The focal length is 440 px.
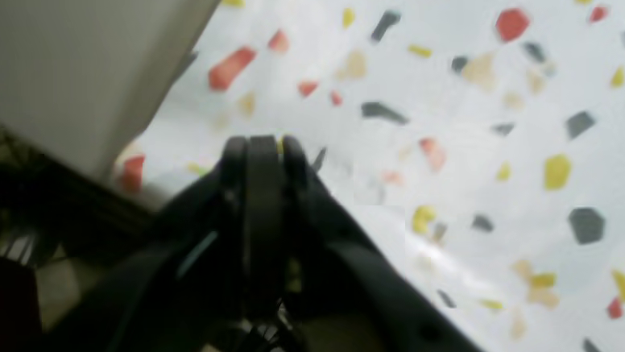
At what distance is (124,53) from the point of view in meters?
0.176

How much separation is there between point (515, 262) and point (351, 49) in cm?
10.6

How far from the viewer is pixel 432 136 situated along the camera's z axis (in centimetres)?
18.3

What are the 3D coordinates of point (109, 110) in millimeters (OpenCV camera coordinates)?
(-84, -27, 174)

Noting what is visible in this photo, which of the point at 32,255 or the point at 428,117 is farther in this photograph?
the point at 32,255

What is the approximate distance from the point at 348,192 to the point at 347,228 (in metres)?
0.089

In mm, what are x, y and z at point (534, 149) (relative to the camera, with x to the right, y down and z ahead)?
(87, -10, 186)

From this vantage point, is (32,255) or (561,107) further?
(32,255)

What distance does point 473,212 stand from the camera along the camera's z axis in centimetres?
18.1

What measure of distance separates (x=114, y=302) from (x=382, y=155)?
0.132m

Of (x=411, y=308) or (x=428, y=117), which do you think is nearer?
(x=411, y=308)

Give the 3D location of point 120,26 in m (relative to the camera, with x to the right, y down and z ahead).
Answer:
(-0.081, -0.063, 0.177)

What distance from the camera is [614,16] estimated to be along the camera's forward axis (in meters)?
0.192

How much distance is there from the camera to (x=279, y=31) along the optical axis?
0.173 m

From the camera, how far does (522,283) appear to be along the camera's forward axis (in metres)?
0.180

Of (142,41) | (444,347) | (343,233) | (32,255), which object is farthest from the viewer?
(32,255)

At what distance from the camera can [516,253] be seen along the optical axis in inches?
7.14

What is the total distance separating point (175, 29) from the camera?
0.178 m

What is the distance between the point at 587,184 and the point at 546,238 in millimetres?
27

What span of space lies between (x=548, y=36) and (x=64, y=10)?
0.199m

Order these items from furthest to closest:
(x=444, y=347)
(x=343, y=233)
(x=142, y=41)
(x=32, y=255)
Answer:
(x=32, y=255) > (x=142, y=41) > (x=343, y=233) > (x=444, y=347)

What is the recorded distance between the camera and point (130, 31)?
0.177 meters

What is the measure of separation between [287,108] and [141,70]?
0.063 m
